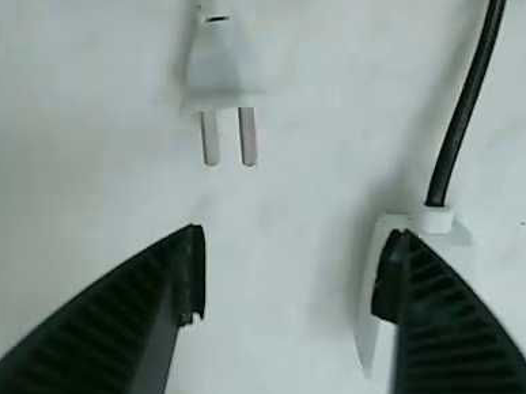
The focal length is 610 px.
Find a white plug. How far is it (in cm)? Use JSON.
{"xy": [223, 80], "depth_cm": 17.2}
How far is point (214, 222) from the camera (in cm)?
19.0
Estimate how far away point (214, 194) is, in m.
0.186
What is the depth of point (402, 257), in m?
0.120
